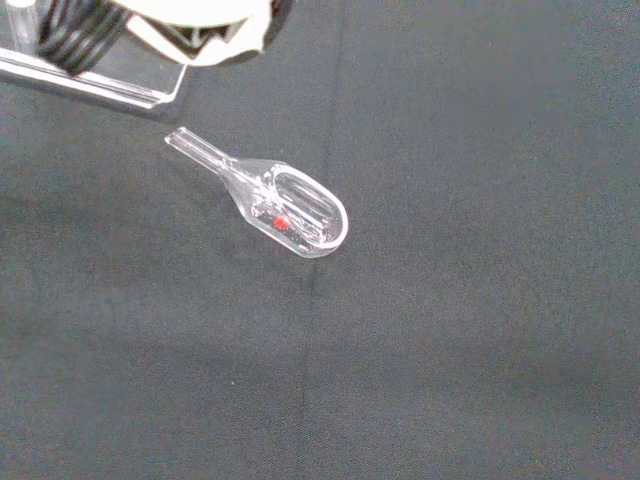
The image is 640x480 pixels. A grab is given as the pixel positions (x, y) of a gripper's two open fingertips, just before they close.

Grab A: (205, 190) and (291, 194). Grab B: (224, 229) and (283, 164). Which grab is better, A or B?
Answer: B

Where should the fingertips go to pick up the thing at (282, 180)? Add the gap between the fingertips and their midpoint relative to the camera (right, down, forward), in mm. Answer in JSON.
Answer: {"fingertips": [[230, 239], [296, 164]], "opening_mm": 65, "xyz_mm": [-30, -21, 319]}

